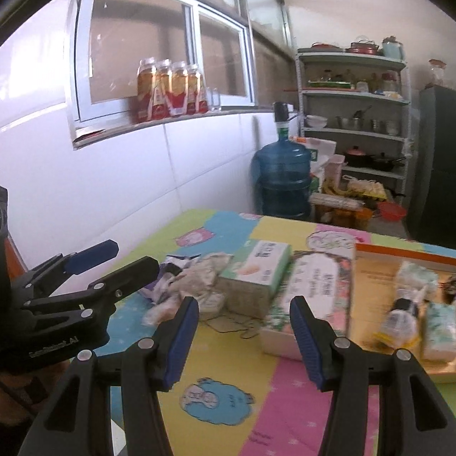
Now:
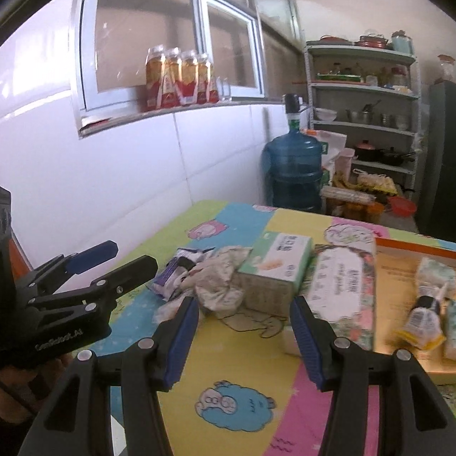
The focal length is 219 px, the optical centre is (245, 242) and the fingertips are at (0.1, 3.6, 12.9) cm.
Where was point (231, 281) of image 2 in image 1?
[213, 286]
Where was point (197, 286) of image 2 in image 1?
[181, 290]
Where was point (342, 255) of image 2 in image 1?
[318, 260]
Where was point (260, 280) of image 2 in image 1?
[239, 284]
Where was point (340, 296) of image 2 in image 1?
[313, 299]
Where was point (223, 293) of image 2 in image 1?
[206, 297]
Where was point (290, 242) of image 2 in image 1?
[268, 249]
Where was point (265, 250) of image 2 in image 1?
[245, 256]
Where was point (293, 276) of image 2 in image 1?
[270, 281]
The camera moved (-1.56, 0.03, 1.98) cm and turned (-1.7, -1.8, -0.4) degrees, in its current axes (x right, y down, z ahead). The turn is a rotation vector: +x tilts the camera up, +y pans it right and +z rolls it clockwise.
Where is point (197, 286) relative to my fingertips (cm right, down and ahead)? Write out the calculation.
Match in image 1: (181, 290)
Lens distortion: small
With the camera's turn undone = (181, 290) rotated by (1.7, 1.8, 0.4) degrees = (188, 282)
Shift in x = 188 - 197 = -9 px, too small to triangulate
Depth by eye ≈ 24.6 cm
Right of the camera ≈ -5.6 cm
Down from the camera ≈ 5.0 cm
Offset = (right, down, depth) - fingertips = (-5.6, 5.0, 24.6) - (0.1, 3.6, 12.9) = (-5.7, 1.4, 11.7) cm
Would the fingertips close on that exact spot? no
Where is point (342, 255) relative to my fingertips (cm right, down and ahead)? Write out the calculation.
Match in image 1: (318, 260)
Lens distortion: too large to triangulate
Depth by eye ≈ 25.1 cm
Right of the camera ≈ 12.0 cm
Down from the camera ≈ 1.6 cm
Offset = (right, down, depth) - fingertips = (12.0, 1.6, 25.1) - (0.1, 3.6, 12.9) = (11.9, -2.0, 12.2) cm
Would the fingertips close on that exact spot? no
